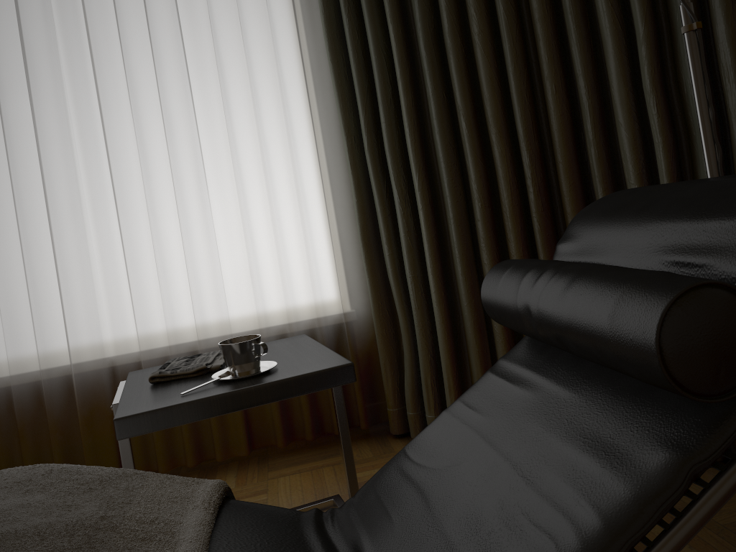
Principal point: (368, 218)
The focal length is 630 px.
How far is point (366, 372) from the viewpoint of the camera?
7.97ft

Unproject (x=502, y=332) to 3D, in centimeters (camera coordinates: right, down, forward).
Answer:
(43, 36, 203)

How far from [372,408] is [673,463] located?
1.85 meters

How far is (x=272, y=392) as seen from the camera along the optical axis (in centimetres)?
133

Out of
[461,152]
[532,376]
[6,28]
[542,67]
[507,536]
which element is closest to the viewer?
[507,536]

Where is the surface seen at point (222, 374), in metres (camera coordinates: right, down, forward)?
(-0.32, 0.34, 1.40)

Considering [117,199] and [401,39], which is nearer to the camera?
[401,39]

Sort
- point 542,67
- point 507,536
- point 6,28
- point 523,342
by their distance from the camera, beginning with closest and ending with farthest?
point 507,536
point 523,342
point 542,67
point 6,28

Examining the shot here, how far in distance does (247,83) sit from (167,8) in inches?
15.6

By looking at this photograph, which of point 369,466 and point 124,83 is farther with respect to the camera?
point 124,83

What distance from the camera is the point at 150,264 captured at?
7.68ft

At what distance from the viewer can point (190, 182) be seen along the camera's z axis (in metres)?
2.35

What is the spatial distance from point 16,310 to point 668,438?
222 centimetres

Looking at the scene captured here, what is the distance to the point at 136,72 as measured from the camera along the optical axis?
2.34m

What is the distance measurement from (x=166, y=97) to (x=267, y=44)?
43cm

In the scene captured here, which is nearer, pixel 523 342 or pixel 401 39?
pixel 523 342

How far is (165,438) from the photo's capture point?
7.57 ft

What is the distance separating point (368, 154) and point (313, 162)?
0.93 ft

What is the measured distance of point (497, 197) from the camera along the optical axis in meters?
2.09

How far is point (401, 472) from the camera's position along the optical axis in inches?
42.7

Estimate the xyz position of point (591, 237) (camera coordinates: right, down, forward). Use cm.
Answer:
(39, 3, 110)

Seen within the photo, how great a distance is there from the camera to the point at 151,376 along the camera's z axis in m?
1.50

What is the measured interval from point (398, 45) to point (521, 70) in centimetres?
43
